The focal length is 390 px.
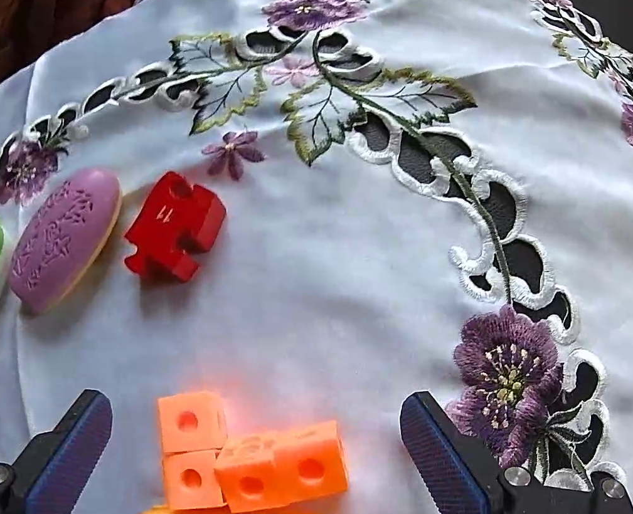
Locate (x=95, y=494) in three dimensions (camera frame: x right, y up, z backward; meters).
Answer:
(-0.089, -0.099, -0.118)

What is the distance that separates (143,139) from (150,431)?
145 millimetres

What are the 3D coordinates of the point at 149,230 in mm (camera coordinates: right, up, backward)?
(-68, 12, -147)

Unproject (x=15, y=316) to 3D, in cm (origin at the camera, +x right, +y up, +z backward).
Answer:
(-15.2, -2.9, -15.1)

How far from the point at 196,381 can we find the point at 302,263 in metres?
0.061

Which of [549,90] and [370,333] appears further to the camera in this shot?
[549,90]

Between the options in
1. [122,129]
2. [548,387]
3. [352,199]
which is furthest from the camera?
[122,129]

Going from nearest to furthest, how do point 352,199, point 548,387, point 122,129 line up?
point 548,387 < point 352,199 < point 122,129

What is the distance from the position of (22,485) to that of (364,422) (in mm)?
107

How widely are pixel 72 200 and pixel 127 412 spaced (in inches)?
3.78

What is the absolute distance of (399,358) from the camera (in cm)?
13.3

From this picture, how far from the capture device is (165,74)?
201 mm

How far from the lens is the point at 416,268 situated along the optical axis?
0.145 m

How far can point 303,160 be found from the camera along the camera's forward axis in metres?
0.168

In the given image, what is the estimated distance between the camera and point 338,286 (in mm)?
146

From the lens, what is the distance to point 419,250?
148mm

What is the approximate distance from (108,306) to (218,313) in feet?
0.173

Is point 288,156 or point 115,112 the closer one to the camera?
point 288,156

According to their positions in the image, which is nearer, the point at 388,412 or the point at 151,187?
the point at 388,412

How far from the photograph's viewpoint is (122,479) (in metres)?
0.121

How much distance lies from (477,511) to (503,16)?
264mm

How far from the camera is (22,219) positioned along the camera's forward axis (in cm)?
17.3

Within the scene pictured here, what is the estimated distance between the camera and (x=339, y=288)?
0.476 feet
